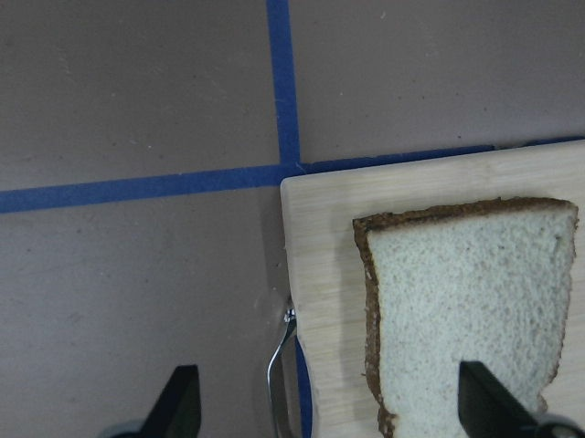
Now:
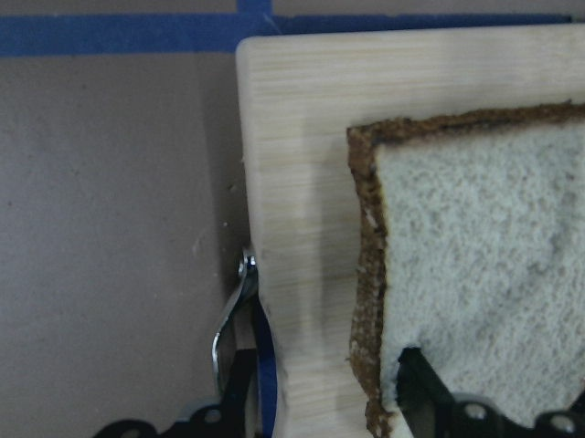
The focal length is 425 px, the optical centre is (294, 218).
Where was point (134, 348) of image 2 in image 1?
[215, 374]
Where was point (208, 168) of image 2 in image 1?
[264, 253]
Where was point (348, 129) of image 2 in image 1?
[349, 227]
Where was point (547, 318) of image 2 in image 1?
[502, 345]
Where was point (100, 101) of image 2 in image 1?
[201, 218]
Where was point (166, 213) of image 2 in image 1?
[238, 283]
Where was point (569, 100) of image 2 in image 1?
[499, 198]
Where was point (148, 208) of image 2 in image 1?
[227, 280]
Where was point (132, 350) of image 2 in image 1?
[214, 376]
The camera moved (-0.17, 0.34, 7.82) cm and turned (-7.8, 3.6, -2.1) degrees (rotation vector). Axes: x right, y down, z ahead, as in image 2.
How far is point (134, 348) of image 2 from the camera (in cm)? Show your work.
Match in image 1: (215, 374)
Lens distortion: small
Corrected for the turn = (215, 374) rotated by (7.8, -3.6, 2.1) degrees = (186, 309)
Disparity in x = 186 - 134 = 52 px
Pixels from centre = 186 - 294 = -108 px
Depth = (focal length * move right - pixels from centre * move ahead) / disparity = (425 * (-0.17) - (-108) * 7.82) / 52 = (-72.25 - (-844.56)) / 52 = 772.31 / 52 = 14.9 cm
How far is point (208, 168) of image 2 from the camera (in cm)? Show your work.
Match in image 1: (264, 253)
Lens distortion: small
Corrected for the turn = (264, 253) rotated by (7.8, -3.6, 2.1) degrees = (237, 193)
Disparity in x = 237 - 208 = 29 px
Pixels from centre = 237 - 294 = -57 px
Depth = (focal length * move right - pixels from centre * move ahead) / disparity = (425 * (-0.17) - (-57) * 7.82) / 29 = (-72.25 - (-445.74)) / 29 = 373.49 / 29 = 12.9 cm
